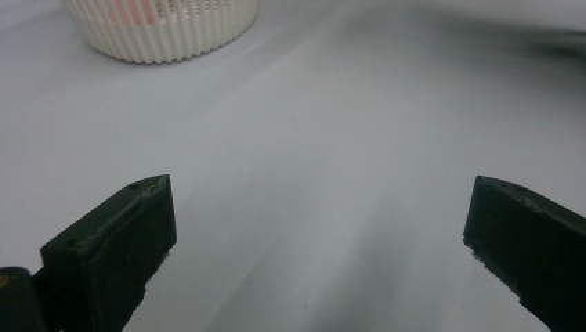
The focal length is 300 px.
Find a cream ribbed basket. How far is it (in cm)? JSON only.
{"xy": [147, 31], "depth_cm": 19.7}
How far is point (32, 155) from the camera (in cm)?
16.6
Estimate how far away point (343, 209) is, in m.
0.158
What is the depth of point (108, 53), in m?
0.216
